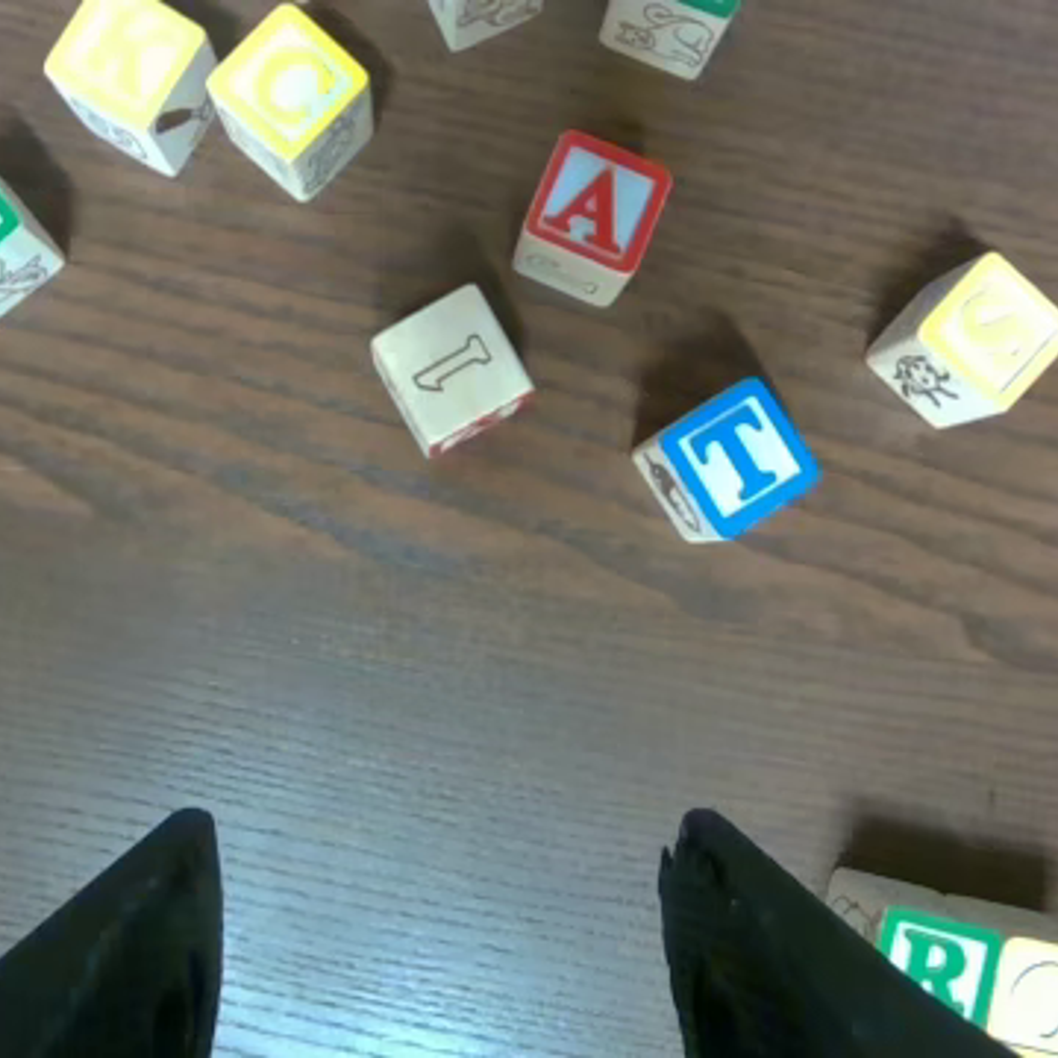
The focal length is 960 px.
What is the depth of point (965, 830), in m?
0.259
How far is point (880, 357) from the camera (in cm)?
25.5
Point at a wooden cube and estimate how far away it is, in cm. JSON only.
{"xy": [980, 333], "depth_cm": 23.2}
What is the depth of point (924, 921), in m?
0.227
